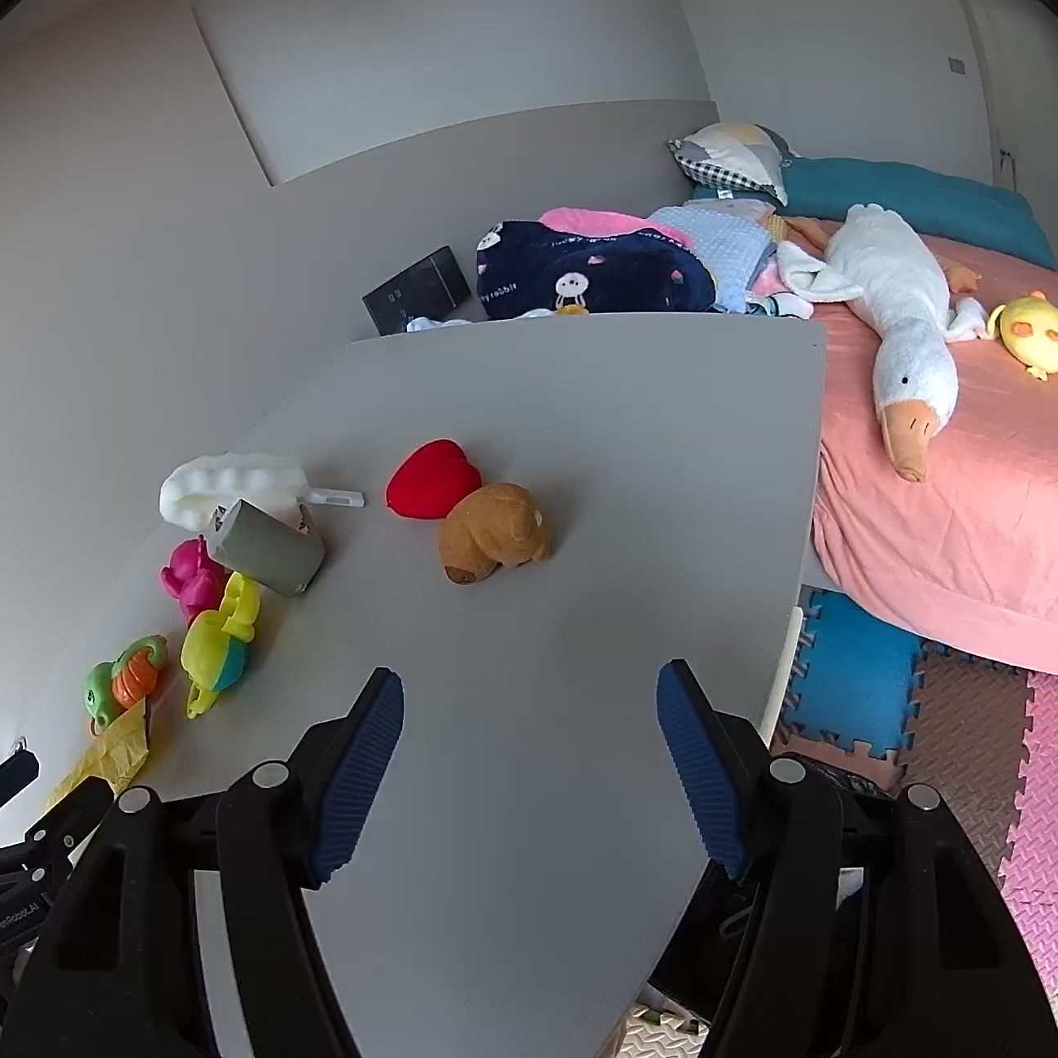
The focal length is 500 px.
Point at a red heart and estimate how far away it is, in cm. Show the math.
Pixel: (436, 475)
Endpoints: (396, 512), (465, 454)
Span in pixels = √((465 - 396)² + (512 - 454)²) = 90 px
True span ≈ 4.4 cm
Distance from the camera = focal length × true span / span in pixels = 500 × 4.4 / 90 = 24.4 cm
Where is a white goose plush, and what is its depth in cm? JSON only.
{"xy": [884, 269], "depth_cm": 62.7}
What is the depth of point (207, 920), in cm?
12.8
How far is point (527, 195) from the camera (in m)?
0.720
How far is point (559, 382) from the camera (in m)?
0.301
